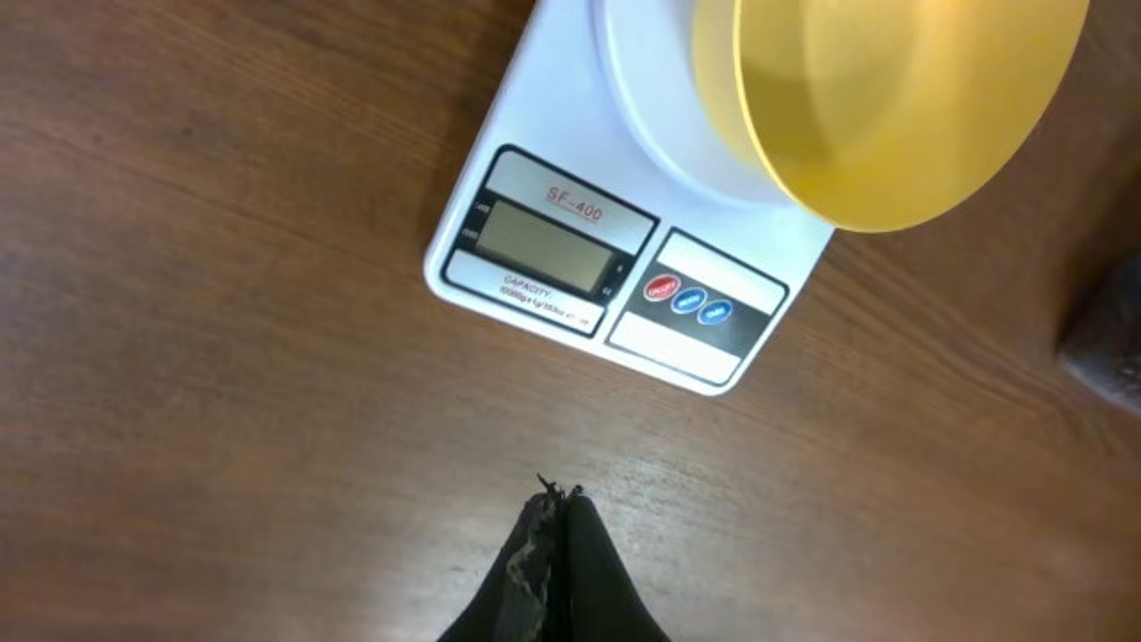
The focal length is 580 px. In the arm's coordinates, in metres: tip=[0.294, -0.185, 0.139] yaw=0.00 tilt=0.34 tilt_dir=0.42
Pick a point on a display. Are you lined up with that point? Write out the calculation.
Display: at (525, 239)
Where the gripper would land: (456, 302)
Offset right in the image: about 0.026 m
Offset up in the image: about 0.023 m
Image right, in the arm's axes = (cos(yaw), sin(yaw)) = (cos(0.00), sin(0.00)) = (1.000, 0.000)
Image up, in the arm's axes = (-sin(yaw), cos(yaw)) = (0.000, 1.000)
Move = offset right * image right + offset up * image up = 0.026 * (1.000, 0.000) + 0.023 * (0.000, 1.000) = (0.026, 0.023) m
New position = tip + move = (0.294, -0.185) + (0.026, 0.023) = (0.320, -0.162) m
Length of the move = sqrt(0.026^2 + 0.023^2) = 0.035 m
Lined up (within 0.02 m)? 0.035 >= 0.02, so no
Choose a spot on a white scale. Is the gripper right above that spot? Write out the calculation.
White scale: at (619, 241)
Where the gripper would land: (456, 302)
Offset right in the image: about 0.063 m
Offset up in the image: about 0.021 m
Image right, in the arm's axes = (cos(yaw), sin(yaw)) = (cos(0.00), sin(0.00)) = (1.000, 0.000)
Image up, in the arm's axes = (-sin(yaw), cos(yaw)) = (0.000, 1.000)
Move = offset right * image right + offset up * image up = 0.063 * (1.000, 0.000) + 0.021 * (0.000, 1.000) = (0.063, 0.021) m
New position = tip + move = (0.294, -0.185) + (0.063, 0.021) = (0.357, -0.164) m
Length of the move = sqrt(0.063^2 + 0.021^2) = 0.066 m
Lined up (within 0.02 m)? 0.066 >= 0.02, so no
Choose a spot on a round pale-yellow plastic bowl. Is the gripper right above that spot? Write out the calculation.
Round pale-yellow plastic bowl: at (878, 97)
Where the gripper would land: (456, 302)
Offset right in the image: about 0.152 m
Offset up in the image: about 0.075 m
Image right, in the arm's axes = (cos(yaw), sin(yaw)) = (cos(0.00), sin(0.00)) = (1.000, 0.000)
Image up, in the arm's axes = (-sin(yaw), cos(yaw)) = (0.000, 1.000)
Move = offset right * image right + offset up * image up = 0.152 * (1.000, 0.000) + 0.075 * (0.000, 1.000) = (0.152, 0.075) m
New position = tip + move = (0.294, -0.185) + (0.152, 0.075) = (0.446, -0.110) m
Length of the move = sqrt(0.152^2 + 0.075^2) = 0.169 m
Lined up (within 0.02 m)? 0.169 >= 0.02, so no
